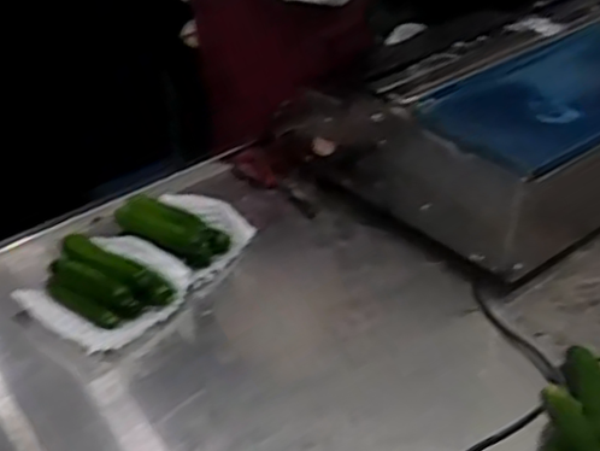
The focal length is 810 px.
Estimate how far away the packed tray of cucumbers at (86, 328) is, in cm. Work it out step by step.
Endpoints: (52, 332), (169, 254)
Physical span ≈ 16.0 cm
Span in the image = √((169 - 52)² + (332 - 254)²) = 141 px
Distance = focal length × physical span / span in the image = 810 × 16.0 / 141 = 91.9 cm
